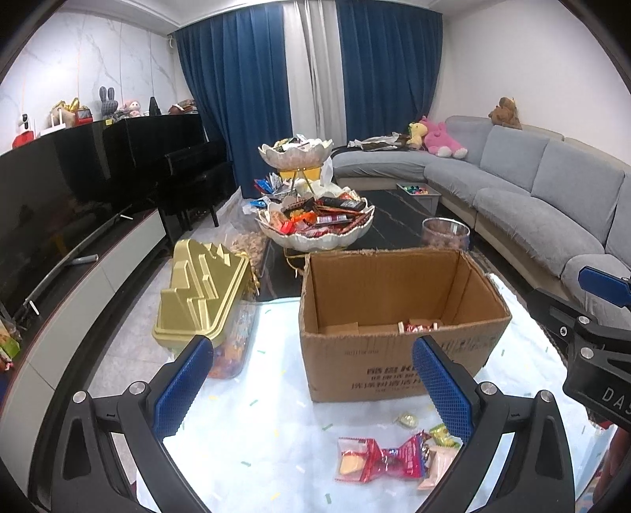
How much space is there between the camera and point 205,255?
33.6 centimetres

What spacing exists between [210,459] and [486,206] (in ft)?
4.655

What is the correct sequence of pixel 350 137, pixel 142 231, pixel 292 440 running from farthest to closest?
1. pixel 350 137
2. pixel 142 231
3. pixel 292 440

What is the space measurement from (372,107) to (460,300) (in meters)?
2.587

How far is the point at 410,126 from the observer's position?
6.956 ft

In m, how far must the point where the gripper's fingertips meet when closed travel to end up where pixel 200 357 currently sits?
0.062

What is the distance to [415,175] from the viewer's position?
68.49 inches

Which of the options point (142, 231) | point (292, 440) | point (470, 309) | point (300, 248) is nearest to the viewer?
point (292, 440)

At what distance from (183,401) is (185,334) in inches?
9.80

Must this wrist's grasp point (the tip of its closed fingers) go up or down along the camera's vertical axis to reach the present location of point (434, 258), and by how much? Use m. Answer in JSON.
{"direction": "up", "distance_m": 0.049}

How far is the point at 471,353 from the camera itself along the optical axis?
0.219 m

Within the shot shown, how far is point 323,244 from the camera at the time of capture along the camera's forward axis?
1.593 feet

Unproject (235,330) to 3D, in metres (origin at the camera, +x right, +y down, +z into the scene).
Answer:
(-0.116, 0.092, 0.343)

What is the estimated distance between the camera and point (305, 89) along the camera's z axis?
6.519 feet

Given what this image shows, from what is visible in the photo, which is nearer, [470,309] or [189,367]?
[189,367]

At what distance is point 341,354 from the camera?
0.222m

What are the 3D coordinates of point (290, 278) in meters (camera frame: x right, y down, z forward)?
(-0.052, 0.023, 0.553)

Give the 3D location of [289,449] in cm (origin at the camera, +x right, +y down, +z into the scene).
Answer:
(-2.9, 22.6, 24.1)

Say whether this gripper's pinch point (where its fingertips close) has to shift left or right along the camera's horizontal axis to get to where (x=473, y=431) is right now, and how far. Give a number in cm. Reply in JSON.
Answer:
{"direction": "right", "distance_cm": 4.6}

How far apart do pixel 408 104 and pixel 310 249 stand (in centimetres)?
261.4

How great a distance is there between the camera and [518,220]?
2.545 feet

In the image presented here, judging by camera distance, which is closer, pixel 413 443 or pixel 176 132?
pixel 413 443

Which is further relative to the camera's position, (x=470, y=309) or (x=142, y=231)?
(x=142, y=231)

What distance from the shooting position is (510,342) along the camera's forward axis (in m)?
0.315

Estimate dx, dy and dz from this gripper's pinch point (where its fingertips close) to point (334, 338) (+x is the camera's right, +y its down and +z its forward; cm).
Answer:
(1.9, 2.8, 7.9)

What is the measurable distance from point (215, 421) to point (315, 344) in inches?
8.26

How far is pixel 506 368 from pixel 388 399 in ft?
0.703
